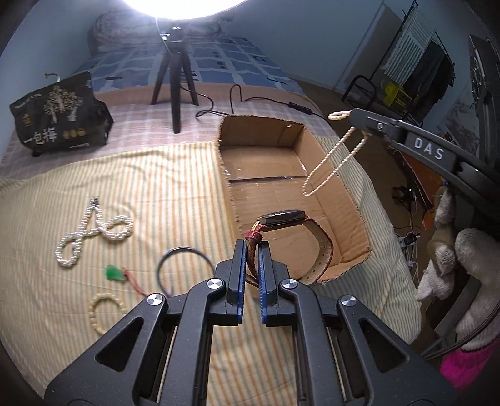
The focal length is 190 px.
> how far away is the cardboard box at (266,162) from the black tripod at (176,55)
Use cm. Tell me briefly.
distance from the black tripod at (176,55) to the cardboard box at (266,162) is roughly 25.7cm
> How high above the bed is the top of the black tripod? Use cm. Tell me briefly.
Measured up from the bed, the highest point of the black tripod is at 16.2cm.
